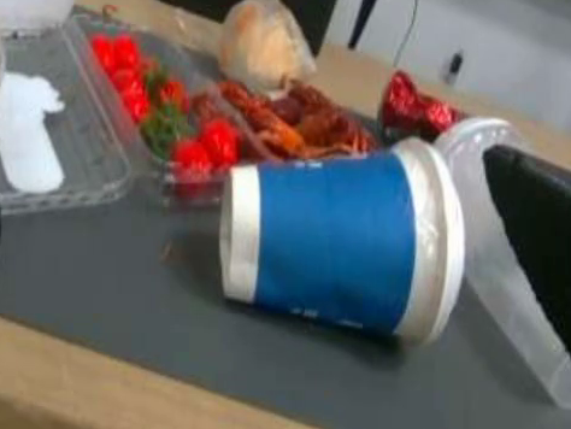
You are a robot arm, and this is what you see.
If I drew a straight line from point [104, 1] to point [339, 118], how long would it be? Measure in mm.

312 millimeters

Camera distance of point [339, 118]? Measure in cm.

47 centimeters

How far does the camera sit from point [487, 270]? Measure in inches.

16 inches

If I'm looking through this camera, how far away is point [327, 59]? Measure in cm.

79 centimeters

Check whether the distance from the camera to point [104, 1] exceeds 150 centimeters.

nope

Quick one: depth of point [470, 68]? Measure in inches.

124 inches

